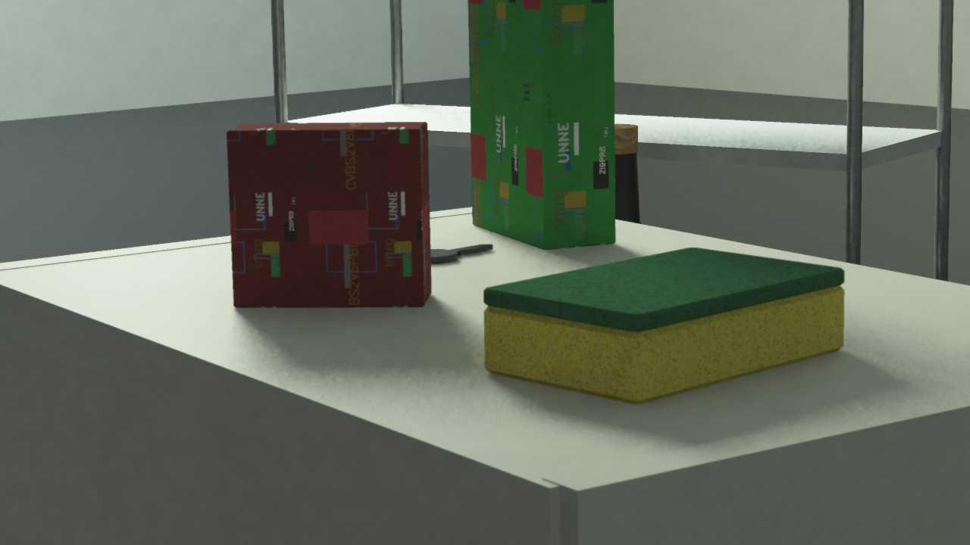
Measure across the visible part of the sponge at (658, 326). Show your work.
Physical size ≈ 13.3 cm
Edges: (485, 361), (843, 290)
Apparent size = √((843 − 485)² + (361 − 290)²) = 365 px
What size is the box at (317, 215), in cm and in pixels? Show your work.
Physical size ≈ 8.2 cm
Edges: (229, 216), (429, 214)
Apparent size = √((429 − 229)² + (216 − 214)²) = 200 px
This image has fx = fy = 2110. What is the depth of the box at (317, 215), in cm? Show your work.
Distance = focal length × physical size / apparent size = 2110 × 8.2 / 200 = 86.5 cm
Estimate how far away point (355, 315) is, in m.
0.85
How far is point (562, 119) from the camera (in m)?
0.99
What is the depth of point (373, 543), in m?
0.69
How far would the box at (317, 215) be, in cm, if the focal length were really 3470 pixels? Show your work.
Distance = focal length × physical size / apparent size = 3470 × 8.2 / 200 = 142.3 cm
